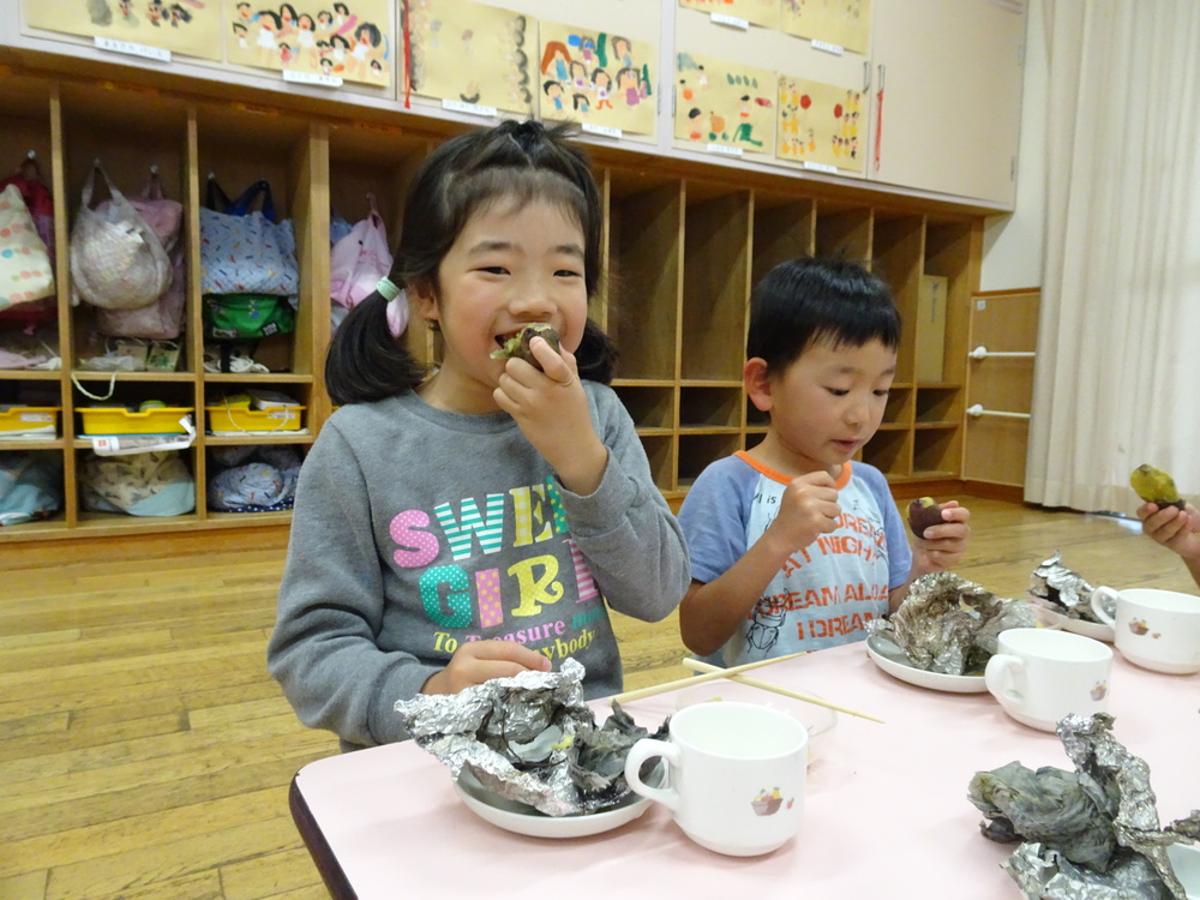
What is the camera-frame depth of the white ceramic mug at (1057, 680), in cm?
55.7
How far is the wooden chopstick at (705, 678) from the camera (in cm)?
58.1
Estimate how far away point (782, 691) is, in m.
0.588
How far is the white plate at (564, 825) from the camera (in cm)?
41.7
